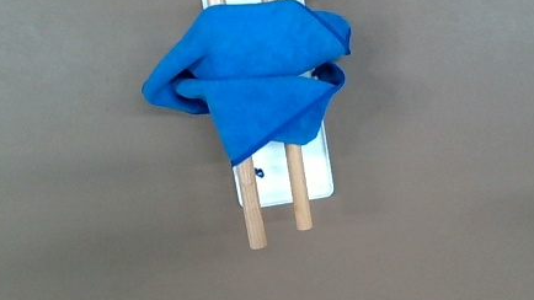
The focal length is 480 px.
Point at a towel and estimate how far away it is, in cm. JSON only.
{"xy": [236, 65], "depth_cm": 37.2}
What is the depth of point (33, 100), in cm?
51.7
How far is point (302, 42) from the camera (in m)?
0.402
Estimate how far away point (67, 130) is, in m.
0.522
